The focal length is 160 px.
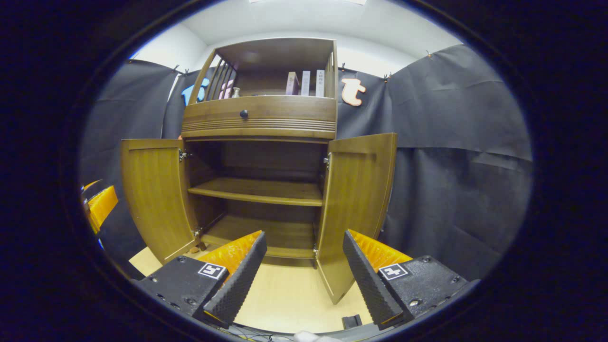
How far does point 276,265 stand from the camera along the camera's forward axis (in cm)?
57.0

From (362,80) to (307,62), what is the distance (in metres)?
0.65

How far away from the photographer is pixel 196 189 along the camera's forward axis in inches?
19.00

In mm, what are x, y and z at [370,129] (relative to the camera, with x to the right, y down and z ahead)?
(502, -391, 1046)

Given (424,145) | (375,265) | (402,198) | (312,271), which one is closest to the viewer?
(375,265)

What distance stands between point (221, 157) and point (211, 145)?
0.14m

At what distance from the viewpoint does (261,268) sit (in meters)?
0.54

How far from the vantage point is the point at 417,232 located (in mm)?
688

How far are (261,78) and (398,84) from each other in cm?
102.2

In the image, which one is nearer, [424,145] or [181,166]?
[181,166]

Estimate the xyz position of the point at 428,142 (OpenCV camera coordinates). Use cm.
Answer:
(71.5, -21.1, 65.2)

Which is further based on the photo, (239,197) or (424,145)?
(424,145)

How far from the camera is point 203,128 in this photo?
419 mm

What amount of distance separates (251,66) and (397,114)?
109.1 centimetres

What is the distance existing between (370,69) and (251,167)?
1.38 meters

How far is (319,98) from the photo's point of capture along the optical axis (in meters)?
0.43

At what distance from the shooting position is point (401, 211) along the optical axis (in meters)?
0.91

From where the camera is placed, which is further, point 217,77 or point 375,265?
point 217,77

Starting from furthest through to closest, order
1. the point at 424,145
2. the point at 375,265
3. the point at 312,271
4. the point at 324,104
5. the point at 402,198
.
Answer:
1. the point at 402,198
2. the point at 424,145
3. the point at 312,271
4. the point at 324,104
5. the point at 375,265

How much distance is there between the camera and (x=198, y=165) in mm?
551

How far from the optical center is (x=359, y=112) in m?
1.02

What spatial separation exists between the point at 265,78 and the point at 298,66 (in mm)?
210

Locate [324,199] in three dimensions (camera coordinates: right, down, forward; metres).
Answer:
(0.062, 0.091, 0.490)
